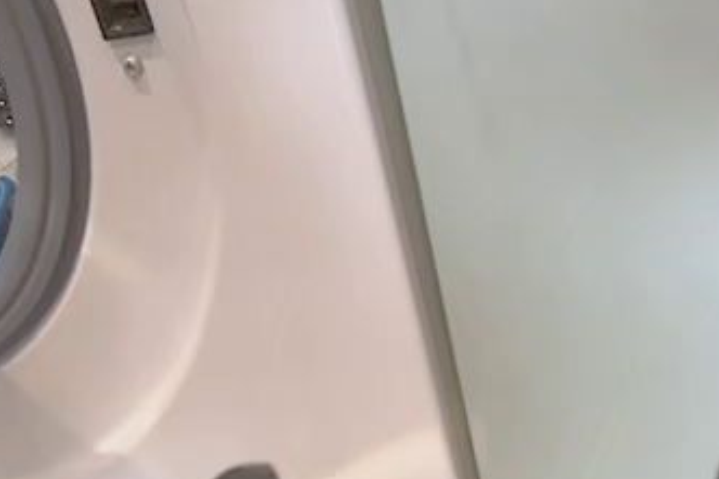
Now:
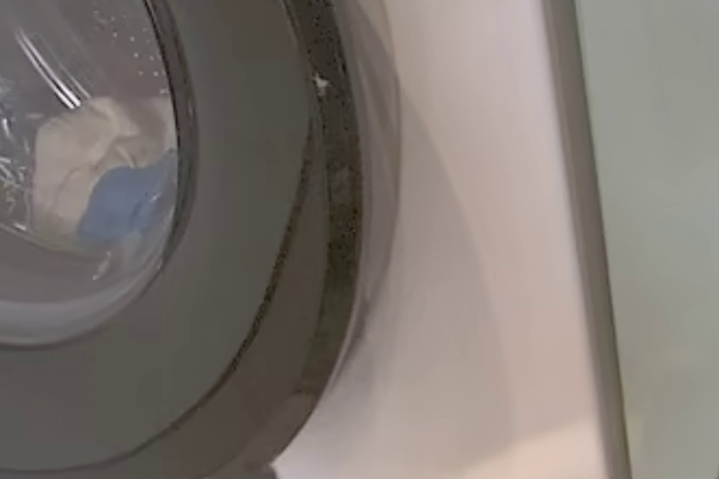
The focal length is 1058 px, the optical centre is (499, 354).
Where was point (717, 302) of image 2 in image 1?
[544, 295]
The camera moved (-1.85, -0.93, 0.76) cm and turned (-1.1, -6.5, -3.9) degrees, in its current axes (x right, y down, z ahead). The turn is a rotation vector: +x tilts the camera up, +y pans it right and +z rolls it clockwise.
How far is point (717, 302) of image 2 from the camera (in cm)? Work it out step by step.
In image 1: (544, 295)
Lens distortion: small
Without the rotation = (544, 295) rotated by (1.1, 6.5, 3.9) degrees = (670, 281)
Parallax in x = 670 − 717 = -47 px
Pixels from centre = 670 − 499 = 171 px
Depth = (focal length × move right − pixels from centre × move ahead) ÷ parallax = (1058 × (-1.85) − 171 × 0.76) ÷ (-47) = (-1957.3 − 129.96) ÷ (-47) = -2087.26 ÷ (-47) = 44.4 cm
